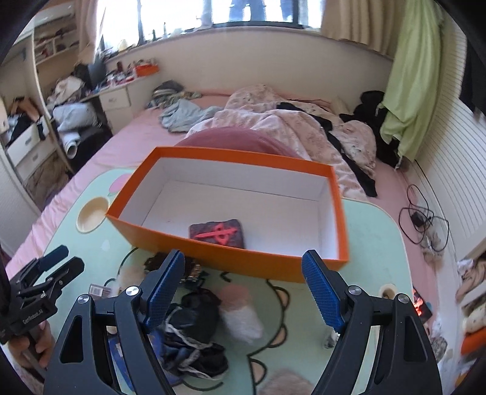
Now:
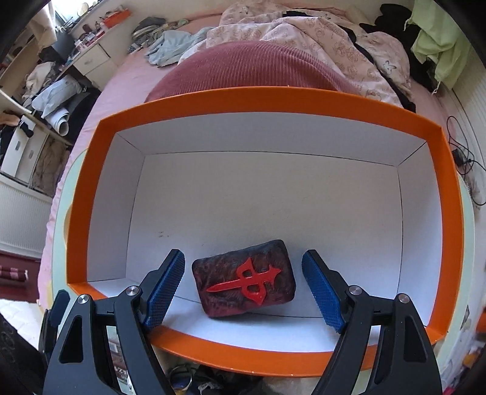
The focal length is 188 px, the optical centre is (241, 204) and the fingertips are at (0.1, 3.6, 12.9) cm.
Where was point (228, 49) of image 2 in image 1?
[228, 132]
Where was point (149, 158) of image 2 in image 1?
[170, 182]
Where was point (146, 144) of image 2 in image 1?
[174, 172]
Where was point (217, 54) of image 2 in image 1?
[222, 134]
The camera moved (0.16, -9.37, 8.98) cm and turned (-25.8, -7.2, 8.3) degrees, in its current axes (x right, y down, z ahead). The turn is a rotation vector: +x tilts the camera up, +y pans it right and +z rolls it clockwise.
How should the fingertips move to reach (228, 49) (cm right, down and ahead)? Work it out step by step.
Match in image 1: (228, 132)
Lens distortion: too large to triangulate
Estimated depth ≈ 16.6 cm
Right of the camera ≈ -1.5 cm
Down from the camera ≈ -18.4 cm
From the fingertips = (right, down, depth) − fingertips = (-1.5, -18.4, 16.6) − (0.1, 3.6, 12.9) = (-1.6, -22.0, 3.7) cm
Is that point where the fingertips would close? no
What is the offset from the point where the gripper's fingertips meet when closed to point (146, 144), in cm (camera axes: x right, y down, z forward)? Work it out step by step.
Match in image 1: (174, 172)
Lens distortion: too large to triangulate
Estimated depth ≈ 13.7 cm
Right of the camera ≈ -7.9 cm
Down from the camera ≈ -5.0 cm
From the fingertips = (right, down, depth) − fingertips = (-7.9, -5.0, 13.7) − (0.1, 3.6, 12.9) = (-8.0, -8.6, 0.8) cm
Is that point where the fingertips would close? no
